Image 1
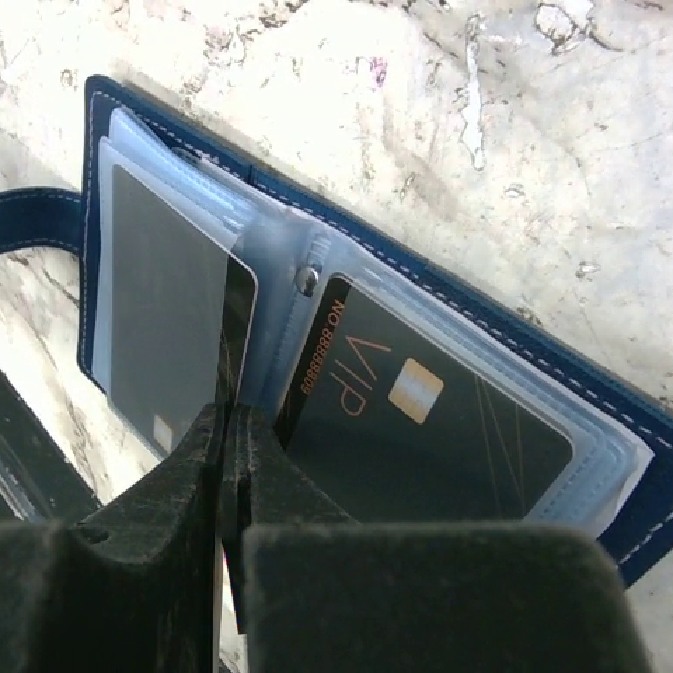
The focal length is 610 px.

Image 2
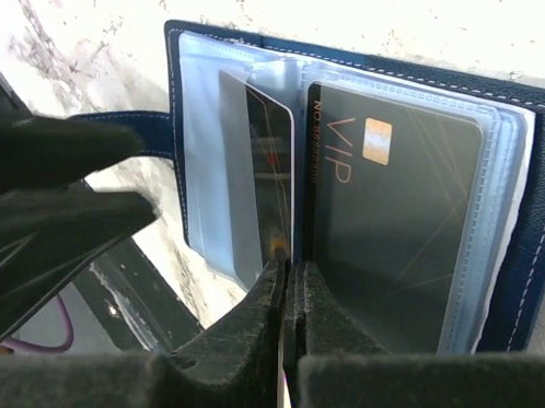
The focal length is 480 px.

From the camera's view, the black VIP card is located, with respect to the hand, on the right.
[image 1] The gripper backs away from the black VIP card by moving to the right.
